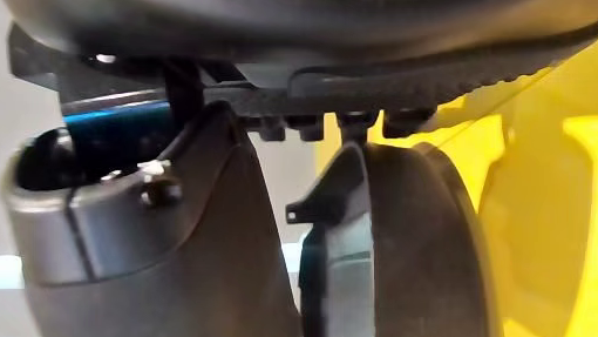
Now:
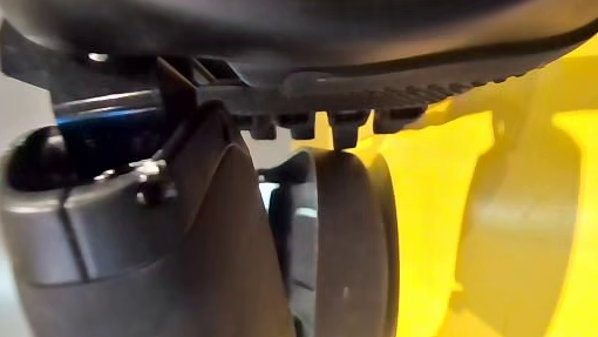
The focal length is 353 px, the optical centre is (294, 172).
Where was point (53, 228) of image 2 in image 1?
moved
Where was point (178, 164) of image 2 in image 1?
on the gripper
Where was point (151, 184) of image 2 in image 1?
on the gripper
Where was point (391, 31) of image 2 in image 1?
on the gripper
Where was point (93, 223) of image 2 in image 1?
moved
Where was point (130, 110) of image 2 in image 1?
moved
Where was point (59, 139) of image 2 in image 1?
on the gripper
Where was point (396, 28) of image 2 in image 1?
on the gripper
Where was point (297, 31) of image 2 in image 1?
on the gripper
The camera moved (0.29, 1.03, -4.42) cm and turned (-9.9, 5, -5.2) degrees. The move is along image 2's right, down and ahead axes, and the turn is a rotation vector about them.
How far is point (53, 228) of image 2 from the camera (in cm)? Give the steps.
Same point in image 1: it moved, so can't triangulate
Depth: about 5.1 cm
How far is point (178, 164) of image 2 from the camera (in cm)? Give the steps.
Same point in image 1: it moves with the camera, so can't triangulate
Depth: about 5.6 cm
